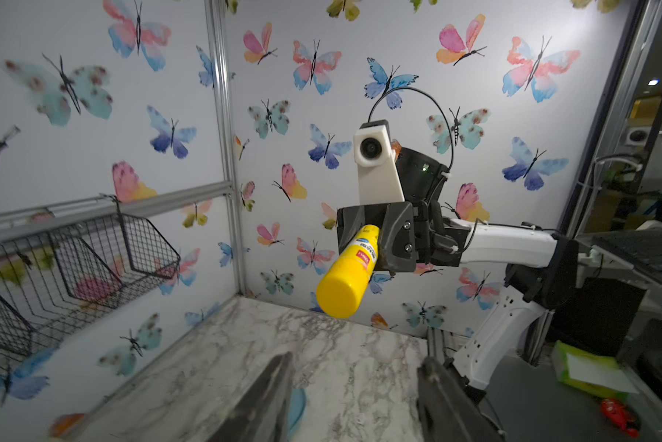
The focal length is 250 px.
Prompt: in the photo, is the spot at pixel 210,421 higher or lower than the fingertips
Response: lower

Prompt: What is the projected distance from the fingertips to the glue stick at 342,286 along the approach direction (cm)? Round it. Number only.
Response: 4

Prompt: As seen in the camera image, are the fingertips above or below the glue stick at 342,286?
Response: below

